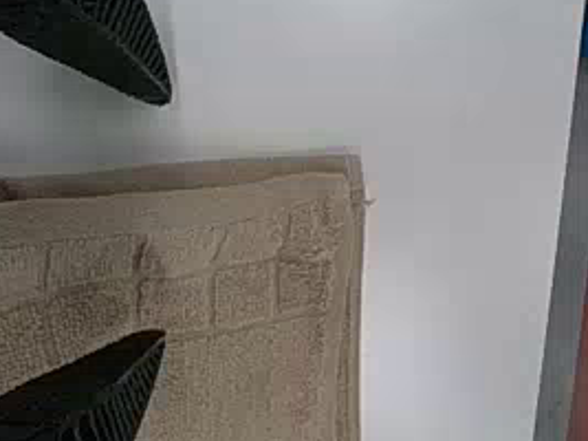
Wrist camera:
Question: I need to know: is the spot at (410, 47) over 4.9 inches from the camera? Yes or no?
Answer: Yes.

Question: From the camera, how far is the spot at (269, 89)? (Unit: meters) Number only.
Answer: 0.214

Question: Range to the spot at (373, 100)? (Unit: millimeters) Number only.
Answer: 239

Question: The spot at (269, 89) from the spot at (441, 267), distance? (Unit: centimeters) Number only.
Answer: 15.3

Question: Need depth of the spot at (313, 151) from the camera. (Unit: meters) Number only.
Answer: 0.231

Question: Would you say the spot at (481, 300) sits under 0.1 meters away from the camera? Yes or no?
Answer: No.

